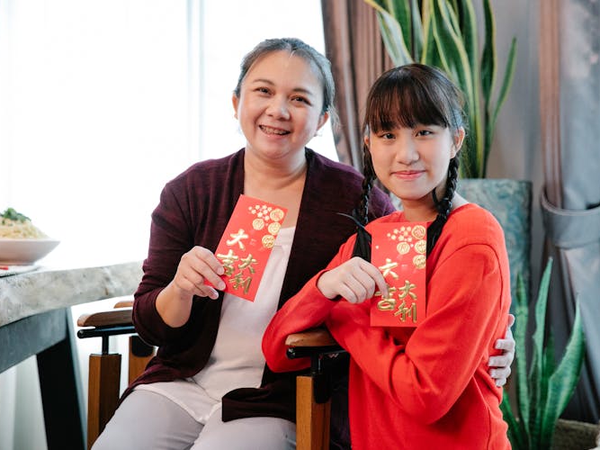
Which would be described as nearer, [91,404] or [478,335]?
[478,335]

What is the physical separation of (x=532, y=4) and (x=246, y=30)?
3.82 feet

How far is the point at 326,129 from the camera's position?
298 cm

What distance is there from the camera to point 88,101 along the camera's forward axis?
3.03 meters

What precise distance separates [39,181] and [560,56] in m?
2.17

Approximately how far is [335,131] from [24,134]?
1.37 metres

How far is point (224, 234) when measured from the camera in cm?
135

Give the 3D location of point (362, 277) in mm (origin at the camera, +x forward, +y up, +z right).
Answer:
(1234, -93, 111)

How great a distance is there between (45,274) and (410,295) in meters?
0.93

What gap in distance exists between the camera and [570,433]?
2.47m

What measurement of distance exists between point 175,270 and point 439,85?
735mm

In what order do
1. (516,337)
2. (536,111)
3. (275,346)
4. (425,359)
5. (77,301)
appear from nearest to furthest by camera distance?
1. (425,359)
2. (275,346)
3. (77,301)
4. (516,337)
5. (536,111)

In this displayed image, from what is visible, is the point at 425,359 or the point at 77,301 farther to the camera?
the point at 77,301

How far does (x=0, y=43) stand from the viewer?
3.02 meters

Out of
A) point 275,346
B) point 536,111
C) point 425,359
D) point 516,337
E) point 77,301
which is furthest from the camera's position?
point 536,111

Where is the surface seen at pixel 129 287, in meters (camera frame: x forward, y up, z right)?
(2.01, -0.18, -0.49)

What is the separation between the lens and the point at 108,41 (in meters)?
3.01

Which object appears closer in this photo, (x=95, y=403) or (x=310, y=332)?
(x=310, y=332)

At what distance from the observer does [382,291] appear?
48.9 inches

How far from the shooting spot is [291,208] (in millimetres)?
1666

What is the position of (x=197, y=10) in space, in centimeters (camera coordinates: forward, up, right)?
(297, 91, -44)

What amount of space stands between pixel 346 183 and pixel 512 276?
1.07 metres

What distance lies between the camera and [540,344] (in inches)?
90.4
